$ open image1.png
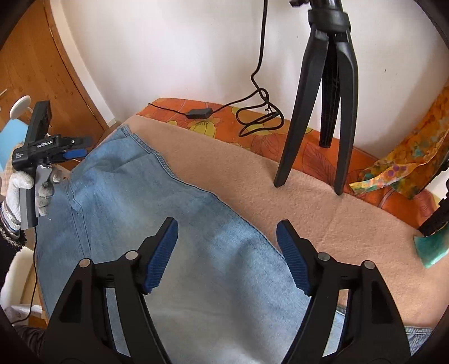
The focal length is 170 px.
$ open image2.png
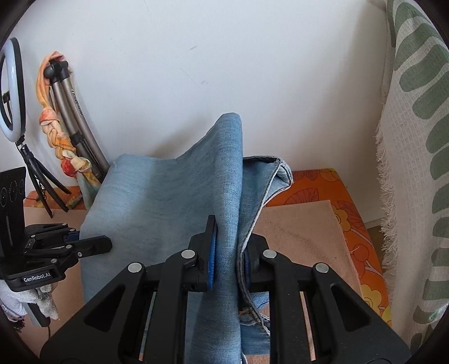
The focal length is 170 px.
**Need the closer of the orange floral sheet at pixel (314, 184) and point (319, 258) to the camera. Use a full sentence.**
Weighing the orange floral sheet at pixel (314, 184) against point (319, 258) for camera distance, the nearer is point (319, 258).

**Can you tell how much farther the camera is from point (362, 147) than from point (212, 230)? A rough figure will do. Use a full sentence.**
Along the optical axis, point (362, 147) is offset behind point (212, 230) by 18 cm.

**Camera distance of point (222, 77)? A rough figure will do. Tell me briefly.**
Point (222, 77) sits 21 cm from the camera.

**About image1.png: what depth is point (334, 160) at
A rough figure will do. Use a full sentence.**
Relative to the camera, point (334, 160) sits at a depth of 20 cm.

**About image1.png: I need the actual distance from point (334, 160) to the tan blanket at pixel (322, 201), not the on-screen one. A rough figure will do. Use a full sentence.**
The direct distance between point (334, 160) and the tan blanket at pixel (322, 201) works out to 7 cm.

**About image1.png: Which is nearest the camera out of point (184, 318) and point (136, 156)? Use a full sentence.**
From the camera's viewpoint, the closer of point (184, 318) and point (136, 156) is point (184, 318).

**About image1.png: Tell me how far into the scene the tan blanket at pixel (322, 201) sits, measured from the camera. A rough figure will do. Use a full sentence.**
Measured from the camera, the tan blanket at pixel (322, 201) is 16 cm away.

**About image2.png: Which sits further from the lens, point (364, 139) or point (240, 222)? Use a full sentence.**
Between point (240, 222) and point (364, 139), the greater distance from the camera belongs to point (364, 139).

